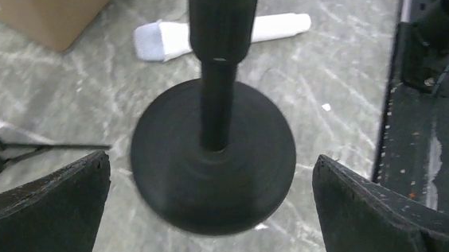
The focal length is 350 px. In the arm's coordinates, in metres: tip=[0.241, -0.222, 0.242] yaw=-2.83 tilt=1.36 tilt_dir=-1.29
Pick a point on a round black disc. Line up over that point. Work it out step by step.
Round black disc: at (212, 192)
Spot straight below the gripper: (201, 198)
Offset right in the image ~ 0.006 m
Offset up in the image ~ 0.003 m
Image right, in the arm's axes = (cos(yaw), sin(yaw)) = (cos(-2.83), sin(-2.83)) = (-0.952, -0.307)
Image up, in the arm's axes = (-sin(yaw), cos(yaw)) = (0.307, -0.952)
Move = offset right * image right + offset up * image up = 0.006 * (-0.952, -0.307) + 0.003 * (0.307, -0.952) = (-0.005, -0.005) m
New position = tip + move = (0.241, -0.222) + (-0.005, -0.005) = (0.236, -0.227) m
Distance to move = sqrt((-0.005)**2 + (-0.005)**2) = 0.007 m
Lined up before the move (within 0.02 m)? 0.007 < 0.02, so yes
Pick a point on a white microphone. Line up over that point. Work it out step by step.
White microphone: at (162, 37)
Spot straight below the gripper: (201, 198)
Offset right in the image ~ -0.047 m
Offset up in the image ~ 0.213 m
Image right, in the arm's axes = (cos(yaw), sin(yaw)) = (cos(-2.83), sin(-2.83)) = (-0.952, -0.307)
Image up, in the arm's axes = (-sin(yaw), cos(yaw)) = (0.307, -0.952)
Move = offset right * image right + offset up * image up = -0.047 * (-0.952, -0.307) + 0.213 * (0.307, -0.952) = (0.110, -0.188) m
New position = tip + move = (0.241, -0.222) + (0.110, -0.188) = (0.351, -0.410) m
Distance to move = sqrt(0.110**2 + (-0.188)**2) = 0.218 m
Lined up before the move (within 0.02 m)? 0.218 >= 0.02, so no
